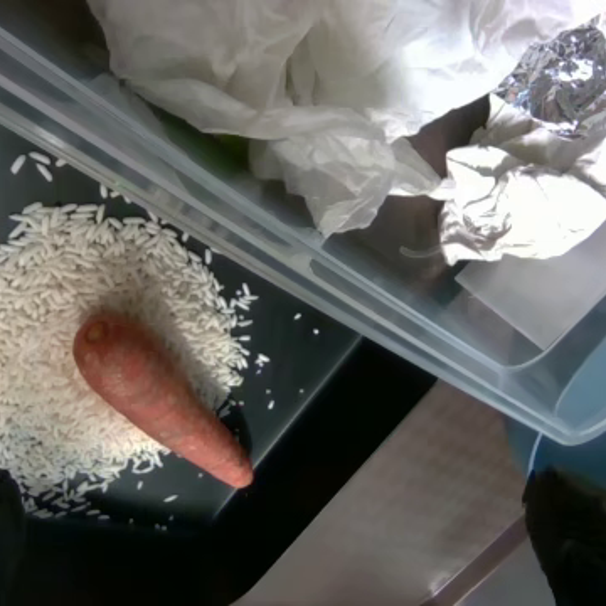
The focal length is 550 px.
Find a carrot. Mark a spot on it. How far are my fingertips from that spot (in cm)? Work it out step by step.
Where the fingertips would meet: pixel (264, 497), depth ≈ 9.5 cm
Carrot: pixel (128, 371), depth ≈ 18.1 cm
Ahead = object depth - fingertip depth = 18.1 - 9.5 = 8.6 cm
Right of the fingertips ≈ -4.6 cm
Down from the fingertips ≈ -1.1 cm
Total distance = √(ahead² + right² + down²) = √(8.6² + (-4.6)² + (-1.1)²) = 9.8 cm
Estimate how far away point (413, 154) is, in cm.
18.5
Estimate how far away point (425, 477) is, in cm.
36.1
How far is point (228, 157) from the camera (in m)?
0.175
